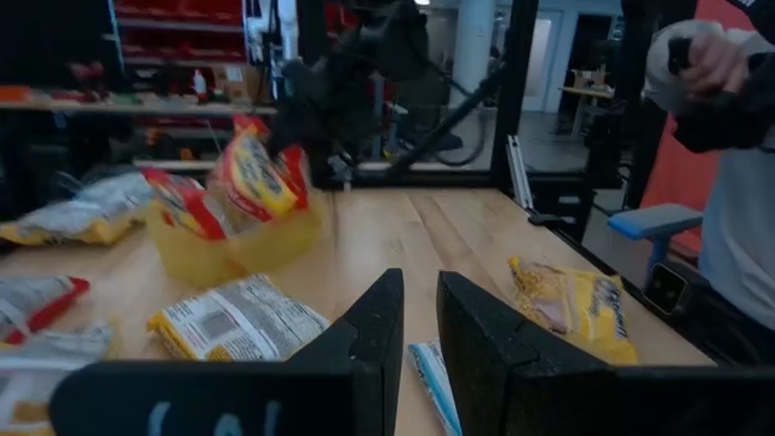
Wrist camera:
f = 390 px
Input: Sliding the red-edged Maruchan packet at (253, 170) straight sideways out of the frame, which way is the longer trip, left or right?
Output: right
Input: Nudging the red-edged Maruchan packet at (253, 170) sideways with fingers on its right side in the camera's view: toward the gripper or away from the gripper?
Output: away from the gripper
